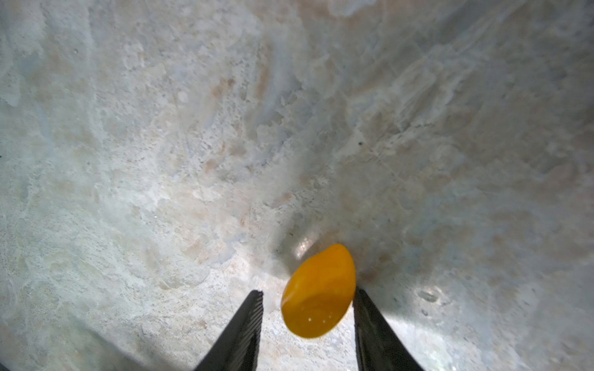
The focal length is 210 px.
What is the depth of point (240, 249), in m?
0.110
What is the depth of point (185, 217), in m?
0.116
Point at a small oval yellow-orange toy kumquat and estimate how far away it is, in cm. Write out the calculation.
Pixel: (318, 294)
Edge pixels: (289, 329), (351, 256)
Apparent size = sqrt((351 - 289)^2 + (329 - 256)^2) = 96 px
Actual size ≈ 3.8 cm
Depth = focal length * actual size / apparent size = 210 * 3.8 / 96 = 8.3 cm
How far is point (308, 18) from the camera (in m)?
0.073
